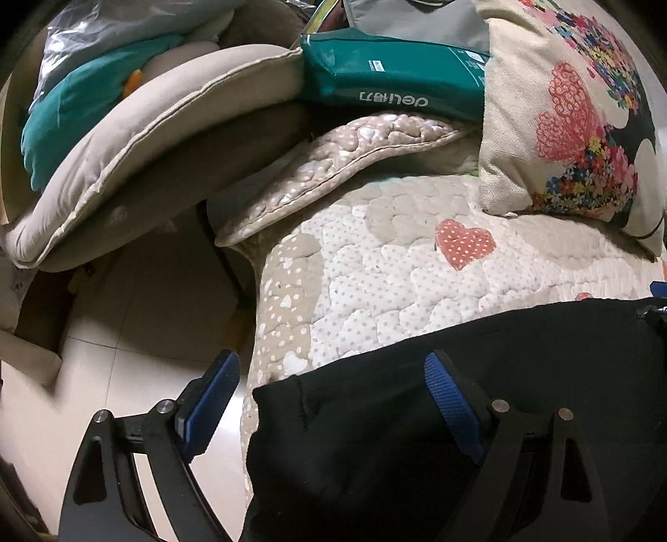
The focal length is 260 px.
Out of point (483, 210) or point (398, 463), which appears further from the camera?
point (483, 210)

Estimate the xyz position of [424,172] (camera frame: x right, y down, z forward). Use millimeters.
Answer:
(79, -93, 197)

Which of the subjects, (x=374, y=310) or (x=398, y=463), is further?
(x=374, y=310)

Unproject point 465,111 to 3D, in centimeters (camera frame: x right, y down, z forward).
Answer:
(12.0, -15.3, 17.2)

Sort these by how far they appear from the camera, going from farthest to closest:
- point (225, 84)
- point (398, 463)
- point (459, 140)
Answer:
point (459, 140) → point (225, 84) → point (398, 463)

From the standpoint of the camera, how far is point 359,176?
18.9cm

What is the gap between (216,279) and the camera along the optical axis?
1.891ft

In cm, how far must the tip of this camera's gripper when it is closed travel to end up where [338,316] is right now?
1.7

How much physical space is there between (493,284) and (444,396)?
0.262ft

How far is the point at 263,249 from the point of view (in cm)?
19.1

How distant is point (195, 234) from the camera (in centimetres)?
66.2

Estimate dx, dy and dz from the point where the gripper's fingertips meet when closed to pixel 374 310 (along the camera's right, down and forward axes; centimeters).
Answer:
(2.2, -1.9, 0.0)

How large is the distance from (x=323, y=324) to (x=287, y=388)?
3.9 centimetres

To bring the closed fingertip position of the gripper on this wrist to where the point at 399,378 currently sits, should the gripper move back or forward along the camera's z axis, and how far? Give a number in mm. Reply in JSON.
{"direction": "back", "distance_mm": 25}

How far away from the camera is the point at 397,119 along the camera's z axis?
0.588ft

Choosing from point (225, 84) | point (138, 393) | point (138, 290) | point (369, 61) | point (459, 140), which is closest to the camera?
point (225, 84)

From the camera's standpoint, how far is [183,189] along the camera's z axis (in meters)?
0.16

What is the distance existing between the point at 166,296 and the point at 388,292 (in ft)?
2.00

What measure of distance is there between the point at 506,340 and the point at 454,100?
0.20m

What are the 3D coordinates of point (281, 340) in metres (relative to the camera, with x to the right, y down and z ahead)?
(-0.029, 0.033, 0.140)

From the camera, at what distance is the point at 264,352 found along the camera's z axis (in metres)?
0.15

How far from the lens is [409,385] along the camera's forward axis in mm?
102

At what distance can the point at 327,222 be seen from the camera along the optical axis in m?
0.17

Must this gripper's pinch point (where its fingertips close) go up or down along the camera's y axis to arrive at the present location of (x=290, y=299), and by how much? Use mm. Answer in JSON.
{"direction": "up", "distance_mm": 24}

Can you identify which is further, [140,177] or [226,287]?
[226,287]

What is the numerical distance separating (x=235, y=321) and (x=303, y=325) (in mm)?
322

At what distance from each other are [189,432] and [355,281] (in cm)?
11.0
